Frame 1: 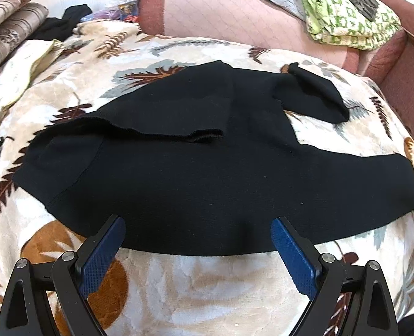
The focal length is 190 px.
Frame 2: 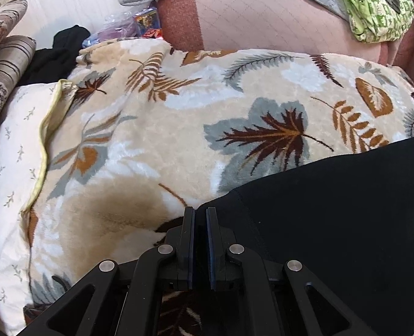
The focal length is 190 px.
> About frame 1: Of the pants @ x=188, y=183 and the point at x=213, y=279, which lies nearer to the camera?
The point at x=213, y=279
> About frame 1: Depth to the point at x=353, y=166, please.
8.0 in
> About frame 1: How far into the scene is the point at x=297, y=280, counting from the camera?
2.8 in
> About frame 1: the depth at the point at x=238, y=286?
4.7 in
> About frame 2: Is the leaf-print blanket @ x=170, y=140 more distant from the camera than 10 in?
No
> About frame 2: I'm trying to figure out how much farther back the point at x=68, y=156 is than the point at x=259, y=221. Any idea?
2.8 in
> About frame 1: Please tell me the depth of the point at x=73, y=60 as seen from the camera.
12.3 in
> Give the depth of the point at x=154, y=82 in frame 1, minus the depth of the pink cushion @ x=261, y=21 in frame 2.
-5.2 in
